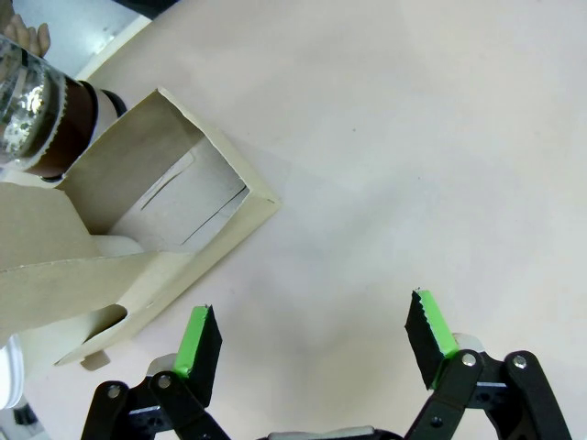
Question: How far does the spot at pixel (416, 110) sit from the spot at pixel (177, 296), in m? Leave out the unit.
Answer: 0.233

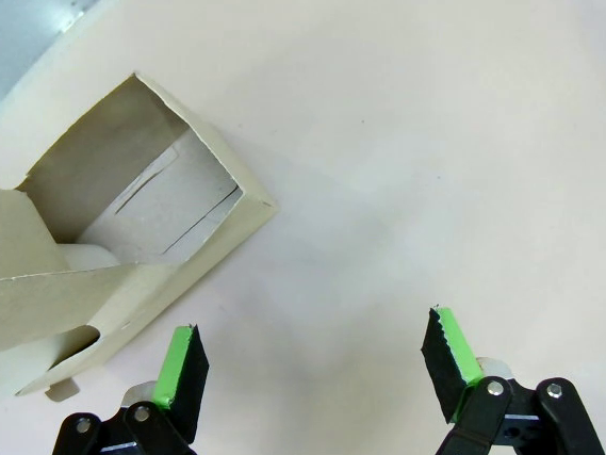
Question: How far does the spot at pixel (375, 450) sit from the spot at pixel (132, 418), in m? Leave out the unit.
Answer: 0.194

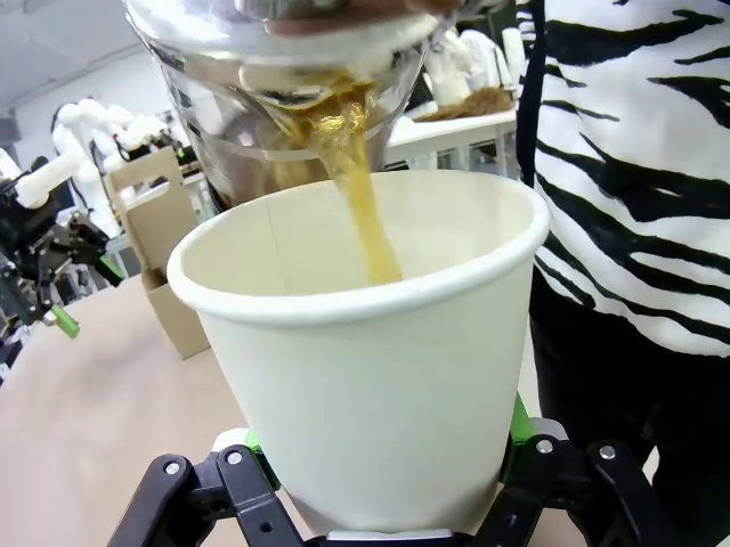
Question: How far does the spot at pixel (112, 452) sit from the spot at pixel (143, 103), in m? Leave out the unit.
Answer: 6.129

